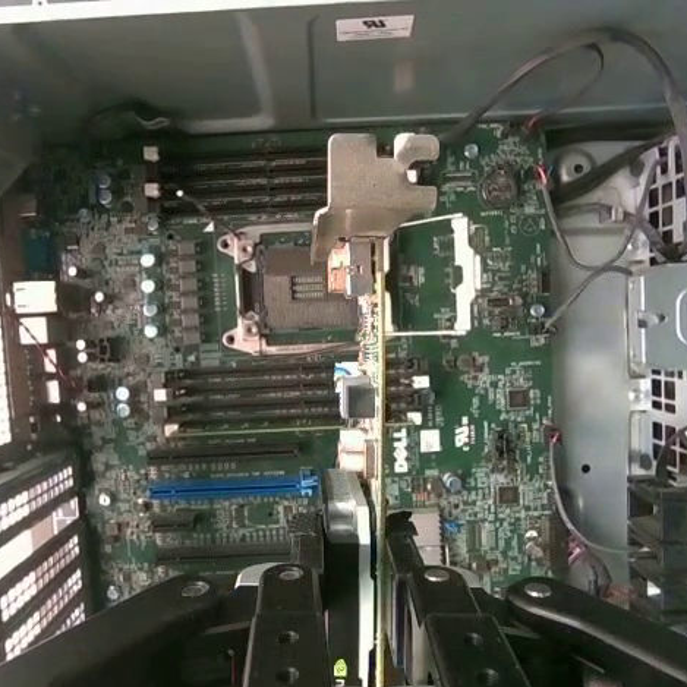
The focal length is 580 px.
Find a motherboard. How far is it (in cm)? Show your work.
Pixel: (223, 347)
Edge pixels: (70, 370), (550, 355)
Size in the image = sqrt((550 - 70)**2 + (370 - 355)**2) = 480 px
Physical size ~ 28.4 cm
Distance from the camera = focal length * physical size / size in the image = 580 * 28.4 / 480 = 34.3 cm
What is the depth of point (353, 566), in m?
0.131
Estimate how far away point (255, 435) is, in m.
0.344
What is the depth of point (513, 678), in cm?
7.3
